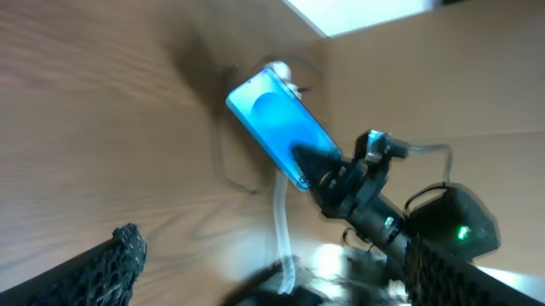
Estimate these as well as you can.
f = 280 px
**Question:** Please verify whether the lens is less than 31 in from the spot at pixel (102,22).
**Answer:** Yes.

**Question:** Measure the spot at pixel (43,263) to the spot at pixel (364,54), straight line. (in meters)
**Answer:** 1.027 m.

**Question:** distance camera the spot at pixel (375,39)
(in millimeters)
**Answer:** 974 mm.

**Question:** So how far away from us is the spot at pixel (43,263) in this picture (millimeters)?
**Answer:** 298 mm.

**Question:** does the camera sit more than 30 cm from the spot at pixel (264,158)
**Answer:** Yes.

